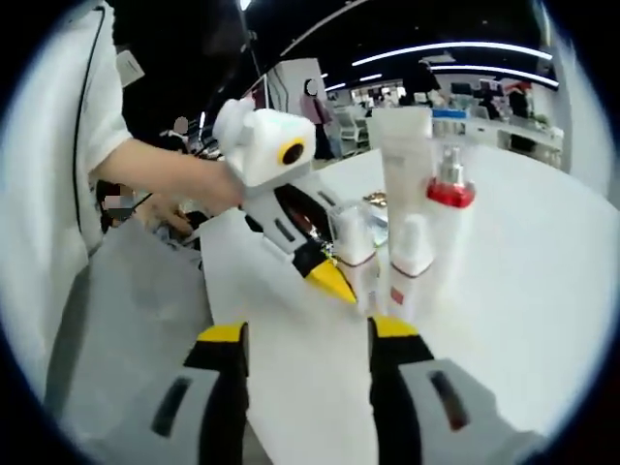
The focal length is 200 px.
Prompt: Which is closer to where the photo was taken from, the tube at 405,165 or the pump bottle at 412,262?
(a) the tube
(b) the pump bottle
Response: (b) the pump bottle

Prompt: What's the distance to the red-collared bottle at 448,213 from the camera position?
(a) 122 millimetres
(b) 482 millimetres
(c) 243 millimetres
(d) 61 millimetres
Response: (a) 122 millimetres

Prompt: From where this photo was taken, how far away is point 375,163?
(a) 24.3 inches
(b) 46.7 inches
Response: (a) 24.3 inches

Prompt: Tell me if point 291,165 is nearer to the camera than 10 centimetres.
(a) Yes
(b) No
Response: (b) No

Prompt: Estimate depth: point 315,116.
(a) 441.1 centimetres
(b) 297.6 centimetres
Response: (b) 297.6 centimetres

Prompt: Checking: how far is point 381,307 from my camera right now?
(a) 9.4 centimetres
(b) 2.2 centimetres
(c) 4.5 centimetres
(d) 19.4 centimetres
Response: (d) 19.4 centimetres

